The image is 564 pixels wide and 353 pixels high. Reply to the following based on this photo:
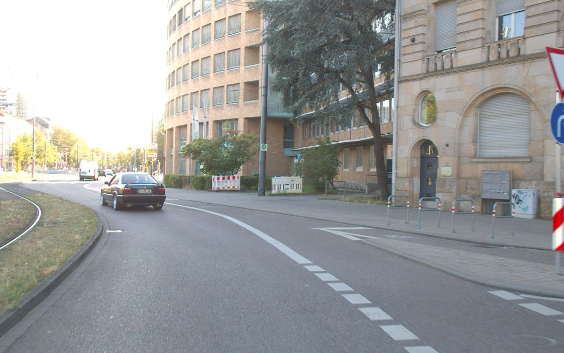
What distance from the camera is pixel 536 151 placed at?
1988cm

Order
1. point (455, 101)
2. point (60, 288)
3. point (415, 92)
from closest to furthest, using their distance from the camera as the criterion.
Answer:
point (60, 288) < point (455, 101) < point (415, 92)

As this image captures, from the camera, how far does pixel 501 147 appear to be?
21.3 m

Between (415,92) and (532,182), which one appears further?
(415,92)

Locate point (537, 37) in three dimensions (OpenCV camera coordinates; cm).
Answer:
(898, -466, 1966)

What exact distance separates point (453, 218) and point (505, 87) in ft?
18.9

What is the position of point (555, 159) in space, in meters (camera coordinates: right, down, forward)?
(9.32, -0.56, 19.11)

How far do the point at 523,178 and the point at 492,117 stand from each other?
2667 millimetres

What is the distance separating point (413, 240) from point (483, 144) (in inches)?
440

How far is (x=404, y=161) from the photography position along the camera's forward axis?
81.1 feet

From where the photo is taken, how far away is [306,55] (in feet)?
88.2

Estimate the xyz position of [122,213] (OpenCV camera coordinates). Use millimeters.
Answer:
(-5647, 1247, 19521)

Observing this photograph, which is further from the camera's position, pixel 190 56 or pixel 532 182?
pixel 190 56

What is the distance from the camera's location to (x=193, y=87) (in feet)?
214

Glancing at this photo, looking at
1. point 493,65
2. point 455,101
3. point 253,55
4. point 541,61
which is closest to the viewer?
point 541,61

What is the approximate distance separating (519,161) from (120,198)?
14931 mm

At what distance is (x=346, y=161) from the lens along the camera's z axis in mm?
46150

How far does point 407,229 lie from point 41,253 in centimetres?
959

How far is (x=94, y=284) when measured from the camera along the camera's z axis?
24.1ft

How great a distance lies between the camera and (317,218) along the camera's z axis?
18.5m

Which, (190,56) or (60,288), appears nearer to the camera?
(60,288)

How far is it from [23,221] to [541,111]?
1721 cm

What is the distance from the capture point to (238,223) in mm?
15931
